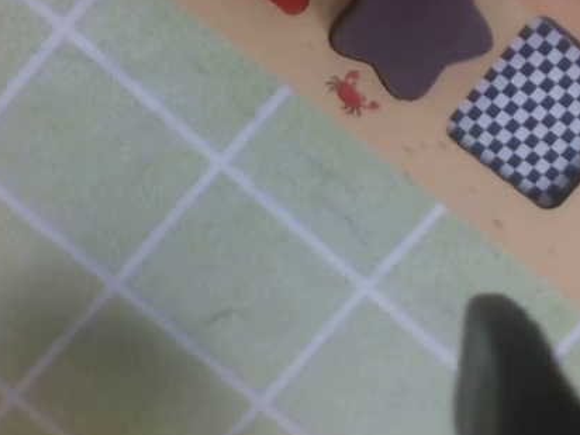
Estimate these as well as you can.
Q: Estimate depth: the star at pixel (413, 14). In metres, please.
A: Approximately 0.204 m.
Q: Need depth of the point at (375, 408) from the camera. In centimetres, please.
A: Approximately 23.1 cm.
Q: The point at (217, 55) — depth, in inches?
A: Approximately 8.2 in.
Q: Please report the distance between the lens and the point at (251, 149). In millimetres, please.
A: Approximately 213 mm.
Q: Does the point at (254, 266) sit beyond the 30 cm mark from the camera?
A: No.
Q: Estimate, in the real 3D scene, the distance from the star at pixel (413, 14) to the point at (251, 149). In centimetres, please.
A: Approximately 5.1 cm.
